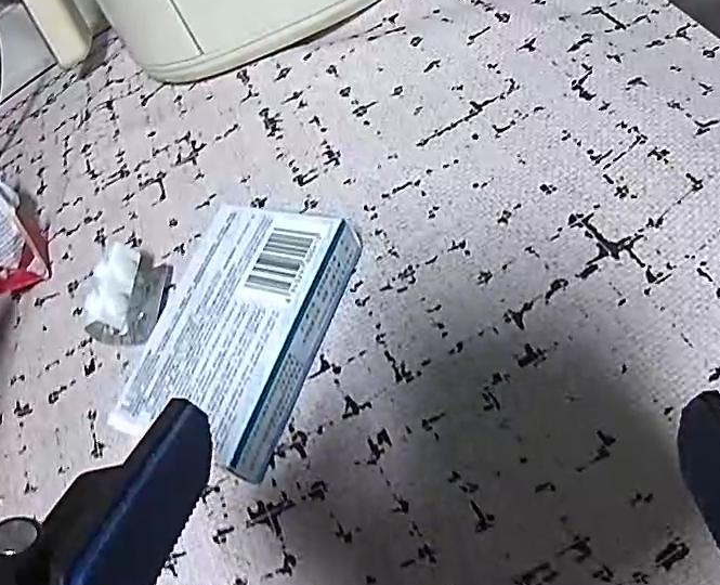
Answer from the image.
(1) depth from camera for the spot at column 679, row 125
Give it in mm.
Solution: About 242 millimetres.
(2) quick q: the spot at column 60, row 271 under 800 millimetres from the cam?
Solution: yes
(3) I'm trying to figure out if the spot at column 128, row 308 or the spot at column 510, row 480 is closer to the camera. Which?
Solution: The spot at column 510, row 480 is closer.
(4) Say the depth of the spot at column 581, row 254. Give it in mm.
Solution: The camera is 236 millimetres from the spot at column 581, row 254.
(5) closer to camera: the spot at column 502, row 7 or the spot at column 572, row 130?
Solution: It looks like the spot at column 572, row 130 is nearer.
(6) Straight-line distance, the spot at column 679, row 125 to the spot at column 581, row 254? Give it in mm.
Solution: I'd say 72 millimetres.
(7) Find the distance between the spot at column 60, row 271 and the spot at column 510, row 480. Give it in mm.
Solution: Close to 261 millimetres.
